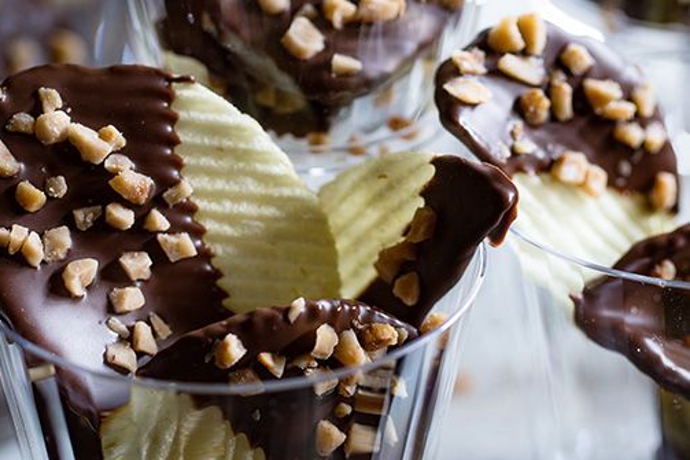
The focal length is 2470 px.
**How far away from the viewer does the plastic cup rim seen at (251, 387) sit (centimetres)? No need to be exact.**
Maybe 33 centimetres.

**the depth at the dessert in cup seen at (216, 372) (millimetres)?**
Depth: 342 millimetres.

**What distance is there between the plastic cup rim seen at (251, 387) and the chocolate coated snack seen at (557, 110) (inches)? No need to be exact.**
~3 inches

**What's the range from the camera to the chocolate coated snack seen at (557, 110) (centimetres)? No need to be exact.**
Close to 38 centimetres.

